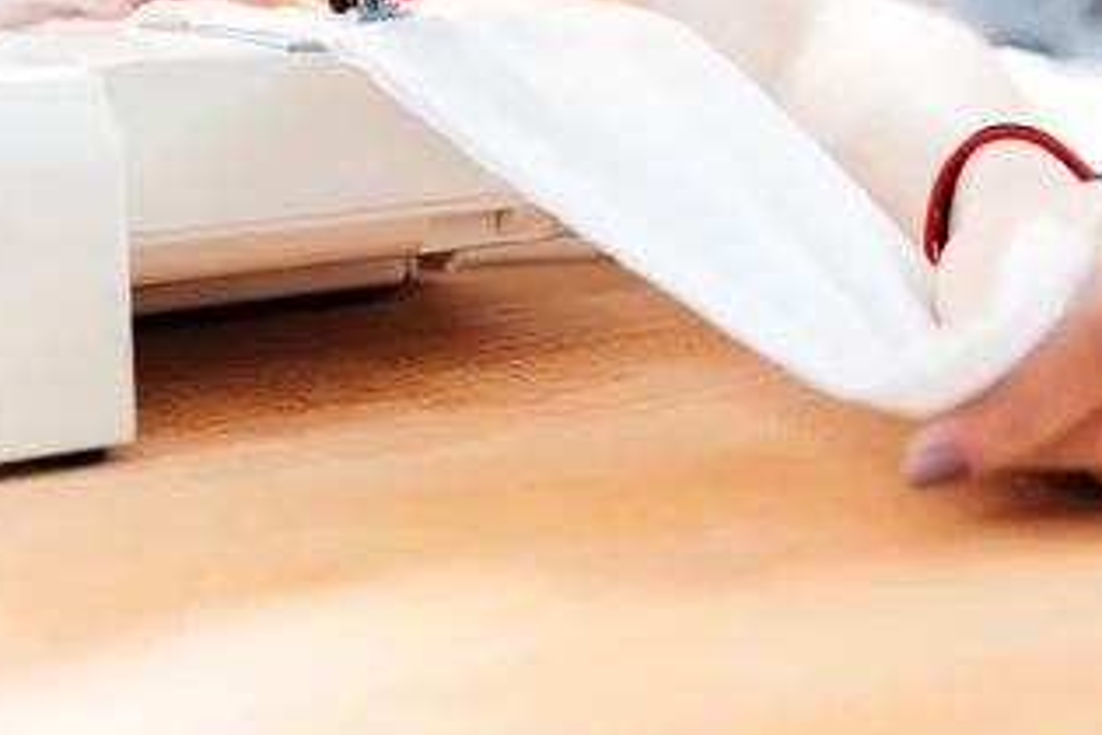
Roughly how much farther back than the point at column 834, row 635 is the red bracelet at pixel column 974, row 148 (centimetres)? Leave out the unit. 16.5
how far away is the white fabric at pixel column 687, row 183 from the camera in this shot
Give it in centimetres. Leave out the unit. 96.8
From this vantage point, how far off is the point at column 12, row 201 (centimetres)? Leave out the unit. 96.9
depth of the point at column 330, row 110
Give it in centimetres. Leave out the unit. 102.2
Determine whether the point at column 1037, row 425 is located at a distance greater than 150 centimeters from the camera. No.
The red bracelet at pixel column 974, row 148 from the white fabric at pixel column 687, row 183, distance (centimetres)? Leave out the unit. 10.4
